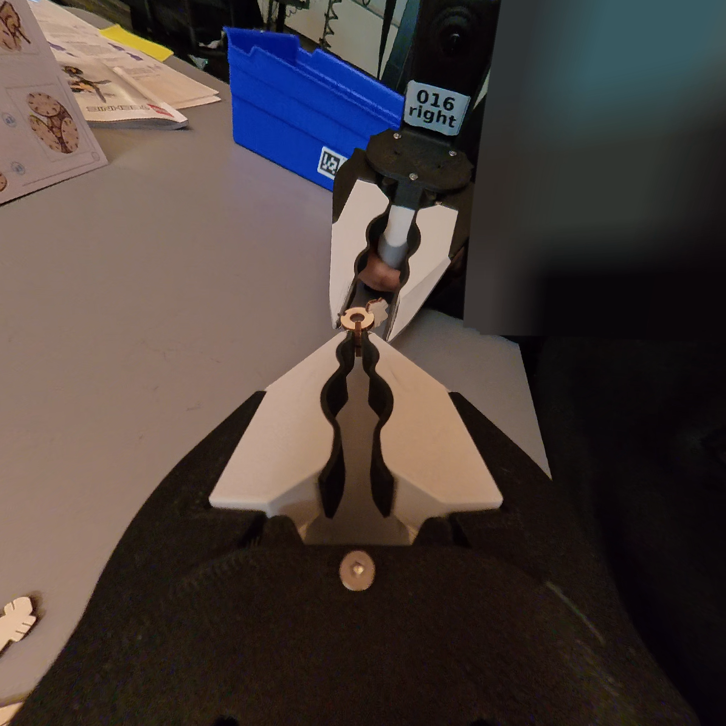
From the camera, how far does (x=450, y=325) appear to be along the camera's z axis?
323mm

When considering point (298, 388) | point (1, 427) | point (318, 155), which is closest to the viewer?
point (298, 388)

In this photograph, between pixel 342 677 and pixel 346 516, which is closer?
pixel 342 677

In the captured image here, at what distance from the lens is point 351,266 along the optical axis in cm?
16.7

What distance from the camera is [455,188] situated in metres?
0.197

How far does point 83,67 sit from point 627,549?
674 millimetres

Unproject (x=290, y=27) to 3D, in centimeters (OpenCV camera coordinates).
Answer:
(-100.6, -468.7, 425.4)

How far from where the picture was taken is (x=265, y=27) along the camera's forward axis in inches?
132.56

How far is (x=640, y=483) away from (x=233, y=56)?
536 millimetres

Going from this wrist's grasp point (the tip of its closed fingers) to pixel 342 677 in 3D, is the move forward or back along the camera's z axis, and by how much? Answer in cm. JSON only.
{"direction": "back", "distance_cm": 11.3}

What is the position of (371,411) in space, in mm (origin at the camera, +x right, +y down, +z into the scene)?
(6, 34, 217)

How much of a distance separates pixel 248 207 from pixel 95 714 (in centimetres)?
35.8

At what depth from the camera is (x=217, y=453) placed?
7.5cm

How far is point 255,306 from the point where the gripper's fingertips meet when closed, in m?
0.122

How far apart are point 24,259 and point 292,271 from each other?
173 millimetres

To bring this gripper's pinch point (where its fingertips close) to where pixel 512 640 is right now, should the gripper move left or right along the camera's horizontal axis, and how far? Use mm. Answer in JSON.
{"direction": "right", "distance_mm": 21}

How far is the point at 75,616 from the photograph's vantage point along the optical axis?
0.365 feet

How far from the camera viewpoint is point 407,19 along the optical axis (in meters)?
1.200

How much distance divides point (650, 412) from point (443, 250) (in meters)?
0.183

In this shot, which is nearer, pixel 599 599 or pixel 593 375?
pixel 599 599

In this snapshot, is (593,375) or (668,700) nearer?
(668,700)

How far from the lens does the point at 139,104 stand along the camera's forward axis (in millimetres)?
338

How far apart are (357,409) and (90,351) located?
0.521 feet

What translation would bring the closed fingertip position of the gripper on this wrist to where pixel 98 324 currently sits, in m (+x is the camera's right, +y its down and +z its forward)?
(-0.157, -0.009, 0.028)

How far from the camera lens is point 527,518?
0.202 feet

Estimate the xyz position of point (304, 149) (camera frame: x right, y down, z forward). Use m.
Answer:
(-0.073, -0.266, 0.380)

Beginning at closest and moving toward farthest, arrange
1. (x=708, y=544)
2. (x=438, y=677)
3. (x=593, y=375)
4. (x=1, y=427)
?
(x=438, y=677)
(x=1, y=427)
(x=708, y=544)
(x=593, y=375)
